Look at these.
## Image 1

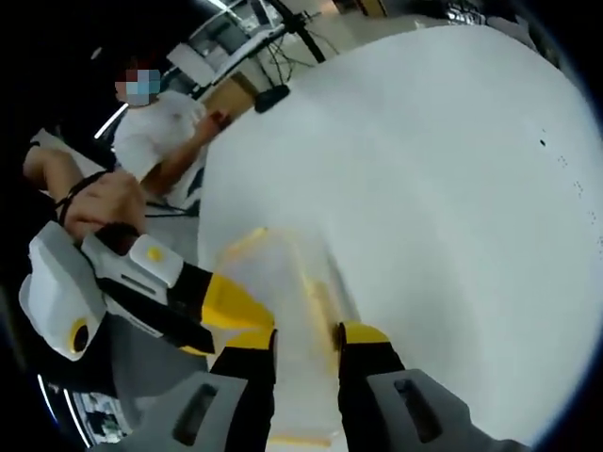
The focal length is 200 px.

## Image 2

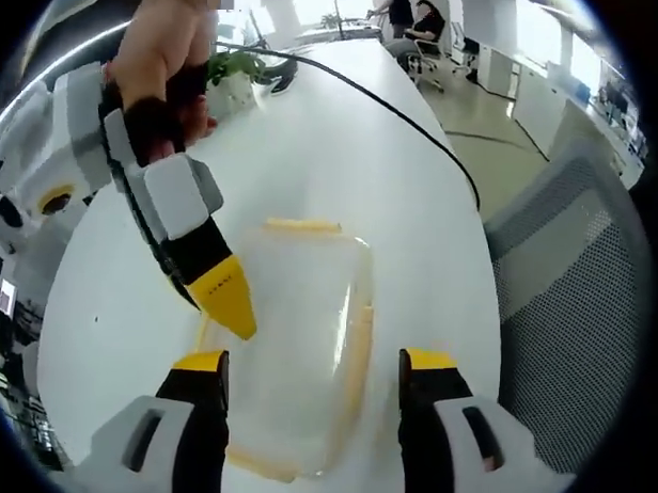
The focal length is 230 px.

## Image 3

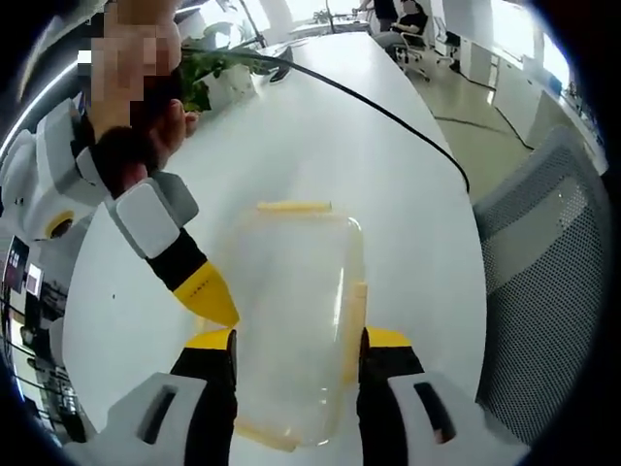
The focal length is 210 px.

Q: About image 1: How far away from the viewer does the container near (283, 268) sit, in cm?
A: roughly 23.6 centimeters
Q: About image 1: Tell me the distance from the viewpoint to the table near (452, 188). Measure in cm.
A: roughly 16.3 centimeters
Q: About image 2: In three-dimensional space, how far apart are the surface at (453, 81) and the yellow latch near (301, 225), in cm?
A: roughly 357.8 centimeters
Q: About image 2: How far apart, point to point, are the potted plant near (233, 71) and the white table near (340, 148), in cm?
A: roughly 38.6 centimeters
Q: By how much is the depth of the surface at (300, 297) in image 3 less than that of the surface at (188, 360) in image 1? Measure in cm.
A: 5.0 centimeters
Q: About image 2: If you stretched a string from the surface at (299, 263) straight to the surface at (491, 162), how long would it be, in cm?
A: roughly 184.1 centimeters
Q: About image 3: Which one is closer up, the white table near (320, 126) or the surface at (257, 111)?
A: the white table near (320, 126)
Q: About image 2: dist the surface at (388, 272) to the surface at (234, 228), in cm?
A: roughly 20.7 centimeters
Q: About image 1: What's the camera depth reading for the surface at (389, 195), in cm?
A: roughly 19.9 centimeters
